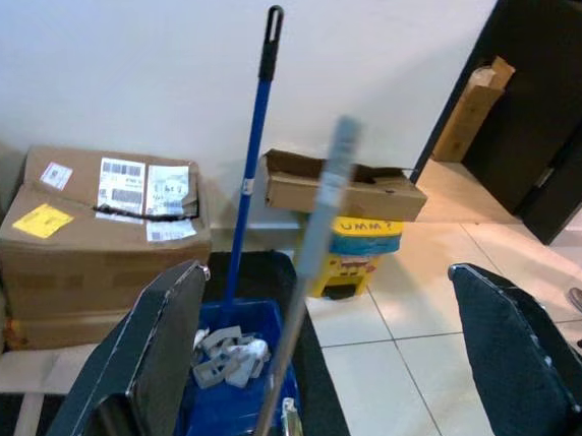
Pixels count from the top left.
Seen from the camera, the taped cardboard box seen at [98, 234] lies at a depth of eighty centimetres.
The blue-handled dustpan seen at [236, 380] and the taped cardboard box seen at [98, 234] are forty-four centimetres apart.
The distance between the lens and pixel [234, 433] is eighty-five centimetres.
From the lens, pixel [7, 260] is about seventy-four centimetres away.
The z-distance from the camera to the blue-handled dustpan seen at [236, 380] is ninety-one centimetres.
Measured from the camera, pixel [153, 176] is one hundred centimetres away.
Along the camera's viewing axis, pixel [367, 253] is one hundred eleven centimetres out.
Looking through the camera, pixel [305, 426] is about ninety-one centimetres away.
